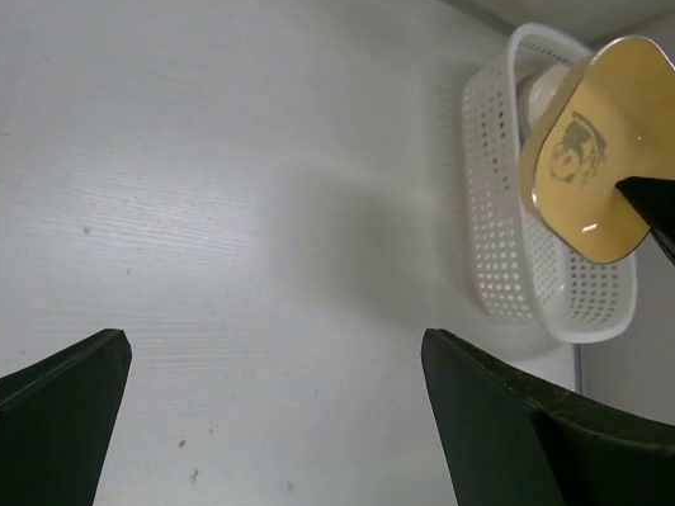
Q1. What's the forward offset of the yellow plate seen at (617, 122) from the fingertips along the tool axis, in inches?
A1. 10.1

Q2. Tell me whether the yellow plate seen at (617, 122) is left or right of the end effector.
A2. right

